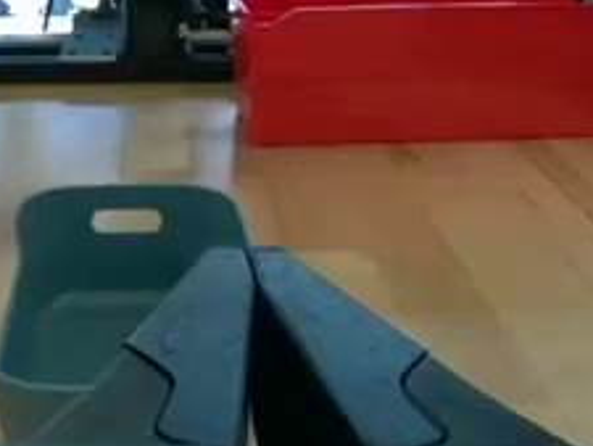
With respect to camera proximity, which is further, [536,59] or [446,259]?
[536,59]

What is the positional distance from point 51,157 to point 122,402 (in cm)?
56.8

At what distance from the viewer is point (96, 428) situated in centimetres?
6.3

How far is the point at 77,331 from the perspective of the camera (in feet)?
1.369

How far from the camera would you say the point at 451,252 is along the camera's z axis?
52.0 cm

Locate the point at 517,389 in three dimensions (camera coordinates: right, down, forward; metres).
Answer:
(0.095, 0.072, 0.411)

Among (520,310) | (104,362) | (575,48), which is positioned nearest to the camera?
(104,362)

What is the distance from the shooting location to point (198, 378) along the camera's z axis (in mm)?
71

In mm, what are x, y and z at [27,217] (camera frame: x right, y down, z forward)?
(-136, -2, 417)

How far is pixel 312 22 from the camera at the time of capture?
579 millimetres

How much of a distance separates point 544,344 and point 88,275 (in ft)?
0.745

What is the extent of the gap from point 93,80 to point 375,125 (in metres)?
0.274

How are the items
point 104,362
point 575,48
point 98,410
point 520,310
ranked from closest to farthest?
point 98,410, point 104,362, point 520,310, point 575,48

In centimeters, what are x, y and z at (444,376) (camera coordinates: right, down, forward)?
(1.2, 1.2, 7.5)

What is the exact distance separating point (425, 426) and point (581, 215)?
534 millimetres

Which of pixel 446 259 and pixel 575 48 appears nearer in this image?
pixel 446 259

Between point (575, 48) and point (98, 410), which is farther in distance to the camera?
point (575, 48)

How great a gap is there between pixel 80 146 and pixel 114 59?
15.1 centimetres

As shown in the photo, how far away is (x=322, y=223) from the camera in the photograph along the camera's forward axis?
1.783ft

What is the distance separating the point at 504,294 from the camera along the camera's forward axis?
1.582 feet

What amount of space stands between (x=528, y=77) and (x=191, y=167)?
0.244 m

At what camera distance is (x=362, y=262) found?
0.504m

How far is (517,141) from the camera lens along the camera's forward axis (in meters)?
0.673
